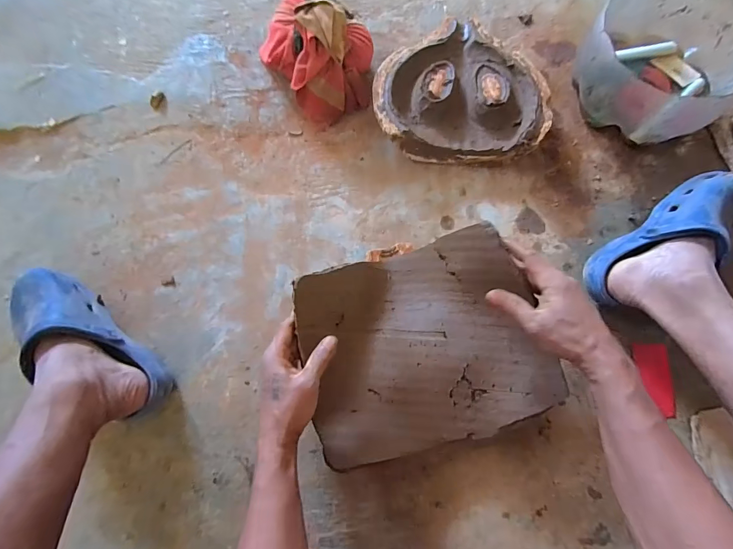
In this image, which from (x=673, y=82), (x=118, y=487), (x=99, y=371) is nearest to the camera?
(x=99, y=371)

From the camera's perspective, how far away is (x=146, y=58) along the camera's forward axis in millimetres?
699

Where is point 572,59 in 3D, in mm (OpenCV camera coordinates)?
(369, -383, 669)

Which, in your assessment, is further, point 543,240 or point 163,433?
point 543,240

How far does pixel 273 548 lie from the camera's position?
322mm

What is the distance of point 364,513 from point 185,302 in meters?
0.388

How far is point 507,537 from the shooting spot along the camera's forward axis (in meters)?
0.468

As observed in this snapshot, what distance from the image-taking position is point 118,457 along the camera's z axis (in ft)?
1.684

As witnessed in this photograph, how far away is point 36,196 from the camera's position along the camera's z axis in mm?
621

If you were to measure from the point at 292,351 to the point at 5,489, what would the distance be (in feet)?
0.864

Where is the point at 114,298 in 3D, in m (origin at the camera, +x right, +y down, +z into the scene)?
(-0.368, 0.036, 0.567)

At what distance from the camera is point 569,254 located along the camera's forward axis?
56.7 cm

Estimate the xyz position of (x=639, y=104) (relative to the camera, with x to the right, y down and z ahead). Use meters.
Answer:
(0.398, -0.245, 0.537)

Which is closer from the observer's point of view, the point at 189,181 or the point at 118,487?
the point at 118,487

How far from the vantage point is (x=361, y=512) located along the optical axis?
48.2 centimetres

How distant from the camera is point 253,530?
1.097ft

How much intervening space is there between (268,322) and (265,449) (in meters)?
0.210

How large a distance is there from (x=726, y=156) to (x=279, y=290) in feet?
2.507

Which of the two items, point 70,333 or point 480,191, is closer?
point 70,333

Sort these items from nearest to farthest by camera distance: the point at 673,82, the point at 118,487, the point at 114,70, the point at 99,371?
the point at 99,371, the point at 118,487, the point at 673,82, the point at 114,70

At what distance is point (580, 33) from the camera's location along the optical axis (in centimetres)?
68.5

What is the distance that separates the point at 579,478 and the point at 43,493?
592 mm

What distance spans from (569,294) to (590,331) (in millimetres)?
44
